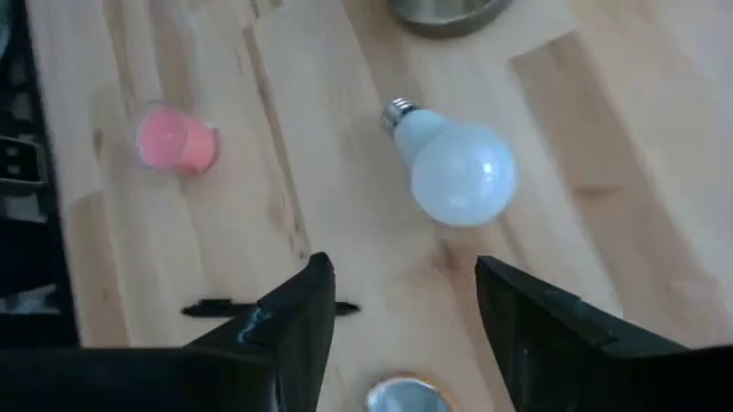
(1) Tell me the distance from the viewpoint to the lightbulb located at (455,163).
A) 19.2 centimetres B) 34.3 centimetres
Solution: A) 19.2 centimetres
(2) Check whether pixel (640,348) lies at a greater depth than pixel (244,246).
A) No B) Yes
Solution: A) No
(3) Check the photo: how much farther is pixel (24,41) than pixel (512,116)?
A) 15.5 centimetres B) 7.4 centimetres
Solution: A) 15.5 centimetres
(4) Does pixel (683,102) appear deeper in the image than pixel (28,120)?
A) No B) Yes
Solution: A) No
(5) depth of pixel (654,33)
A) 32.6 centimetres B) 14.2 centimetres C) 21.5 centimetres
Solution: C) 21.5 centimetres
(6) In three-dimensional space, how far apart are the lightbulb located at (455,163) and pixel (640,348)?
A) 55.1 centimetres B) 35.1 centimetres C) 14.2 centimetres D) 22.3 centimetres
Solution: C) 14.2 centimetres
